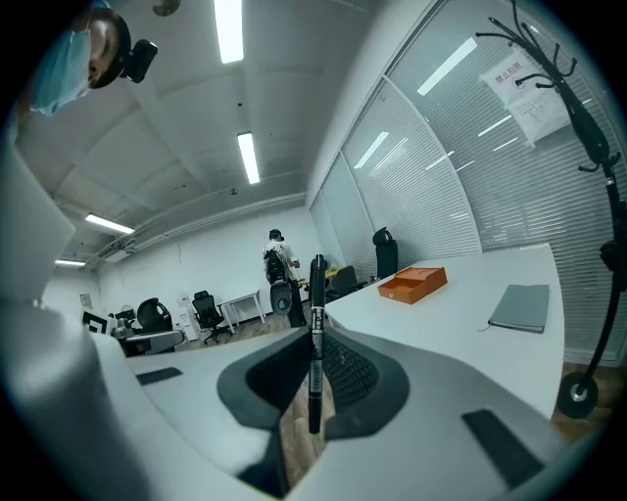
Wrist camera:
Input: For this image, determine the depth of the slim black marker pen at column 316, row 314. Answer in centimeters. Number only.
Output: 11.4
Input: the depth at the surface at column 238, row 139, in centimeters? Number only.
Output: 154.1
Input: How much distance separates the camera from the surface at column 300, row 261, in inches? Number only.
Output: 149.2
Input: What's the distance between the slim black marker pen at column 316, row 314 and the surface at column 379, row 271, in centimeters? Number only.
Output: 162.6
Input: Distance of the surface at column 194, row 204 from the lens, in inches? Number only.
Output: 129.4
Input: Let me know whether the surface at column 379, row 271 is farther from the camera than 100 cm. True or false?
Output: True
